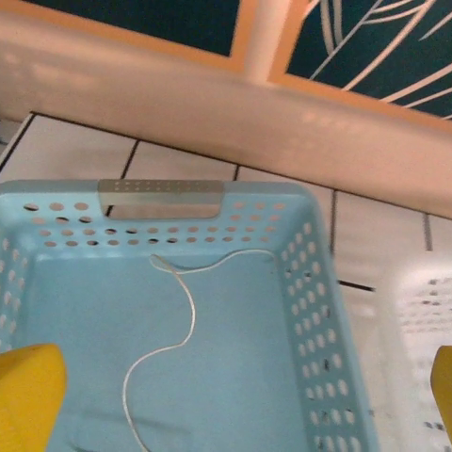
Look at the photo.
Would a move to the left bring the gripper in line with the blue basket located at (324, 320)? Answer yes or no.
No
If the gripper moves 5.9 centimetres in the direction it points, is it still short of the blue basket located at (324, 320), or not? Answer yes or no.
Yes
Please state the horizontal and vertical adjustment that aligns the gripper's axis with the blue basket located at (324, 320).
5.1 centimetres to the right and 8.7 centimetres down
